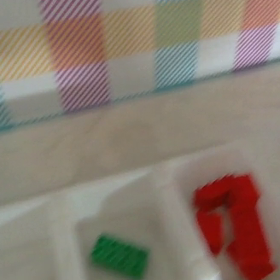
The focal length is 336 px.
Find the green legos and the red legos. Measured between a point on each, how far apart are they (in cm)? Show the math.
Green legos: at (120, 253), depth ≈ 38.3 cm
Red legos: at (234, 222), depth ≈ 39.1 cm
Gap in the image plane ≈ 13.7 cm
Depth gap = 39.1 − 38.3 = 0.8 cm
Distance = √(gap in the image plane² + depth gap²) = √(13.7² + 0.8²) = 13.7 cm
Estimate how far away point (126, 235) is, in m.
0.422
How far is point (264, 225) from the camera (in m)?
0.392
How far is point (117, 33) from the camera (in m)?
0.542
